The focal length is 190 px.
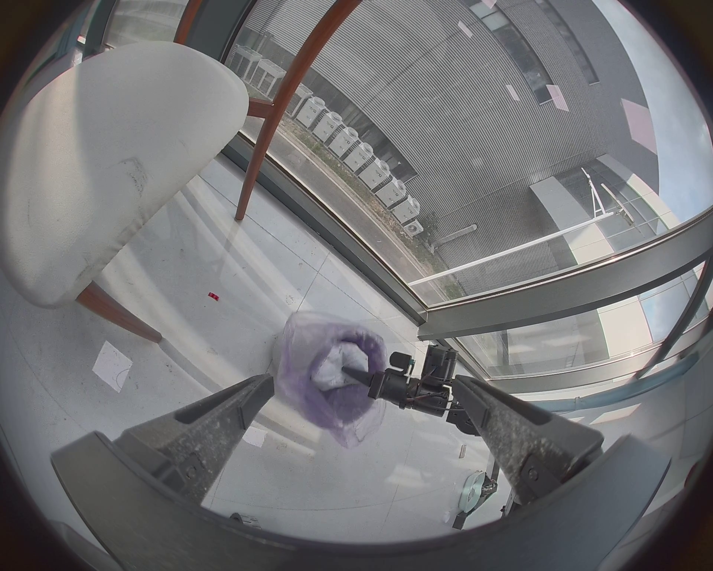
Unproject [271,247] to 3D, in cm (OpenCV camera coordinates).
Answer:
(-26.9, -12.2, 57.5)

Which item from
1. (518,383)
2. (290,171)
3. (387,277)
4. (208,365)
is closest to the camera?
(208,365)

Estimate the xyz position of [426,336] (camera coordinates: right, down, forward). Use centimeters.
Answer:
(35.9, 26.0, 94.0)

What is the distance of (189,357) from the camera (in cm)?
35.5

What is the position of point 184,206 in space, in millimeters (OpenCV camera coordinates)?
(-486, -223, 409)

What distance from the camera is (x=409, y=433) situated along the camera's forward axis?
2.529 feet

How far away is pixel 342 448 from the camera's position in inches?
21.54

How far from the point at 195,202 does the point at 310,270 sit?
0.425m

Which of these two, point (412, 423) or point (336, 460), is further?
point (412, 423)

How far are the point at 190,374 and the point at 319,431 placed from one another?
16.32 inches

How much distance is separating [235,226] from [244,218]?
4.3cm

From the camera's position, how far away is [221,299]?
44.1 cm

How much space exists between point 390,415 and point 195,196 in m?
1.069

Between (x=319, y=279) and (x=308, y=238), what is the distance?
0.517 feet

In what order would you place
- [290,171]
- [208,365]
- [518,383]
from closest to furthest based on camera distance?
[208,365] → [290,171] → [518,383]

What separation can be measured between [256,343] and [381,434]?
2.037 ft

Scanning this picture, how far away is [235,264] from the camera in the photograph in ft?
1.597

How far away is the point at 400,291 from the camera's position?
88.1 cm

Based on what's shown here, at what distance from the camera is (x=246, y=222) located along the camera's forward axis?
1.746 ft

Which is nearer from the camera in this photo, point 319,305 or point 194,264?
point 194,264

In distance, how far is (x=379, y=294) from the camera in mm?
868

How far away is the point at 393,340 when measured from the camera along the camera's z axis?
33.92 inches

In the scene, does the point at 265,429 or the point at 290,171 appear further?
the point at 290,171
